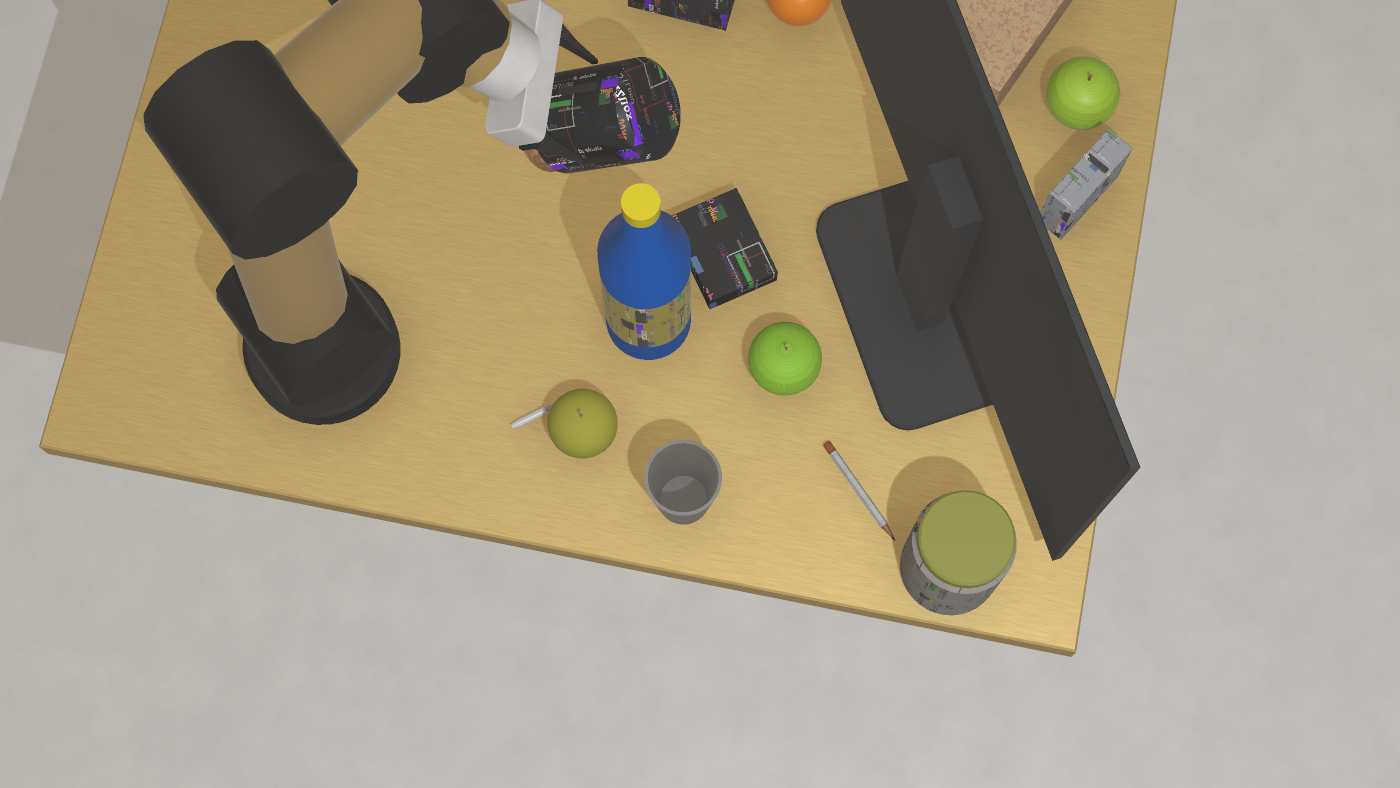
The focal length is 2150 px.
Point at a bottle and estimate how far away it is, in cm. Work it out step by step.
Location: (645, 276)
Edge pixels: (599, 271), (690, 271)
Apparent size = 690 - 599 = 91 px
Actual size: about 7.3 cm
Depth = focal length * actual size / apparent size = 2150 * 7.3 / 91 = 172.5 cm
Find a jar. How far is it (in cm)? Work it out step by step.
Location: (958, 552)
Edge pixels: (915, 524), (1000, 581)
Apparent size = sqrt((1000 - 915)^2 + (581 - 524)^2) = 102 px
Actual size: about 8.1 cm
Depth = focal length * actual size / apparent size = 2150 * 8.1 / 102 = 170.7 cm
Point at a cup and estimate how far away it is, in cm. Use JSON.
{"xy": [683, 480], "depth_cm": 188.0}
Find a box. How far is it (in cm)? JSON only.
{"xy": [1085, 183], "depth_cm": 188.2}
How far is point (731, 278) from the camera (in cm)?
190.6
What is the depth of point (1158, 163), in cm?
272.6
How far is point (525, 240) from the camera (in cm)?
194.2
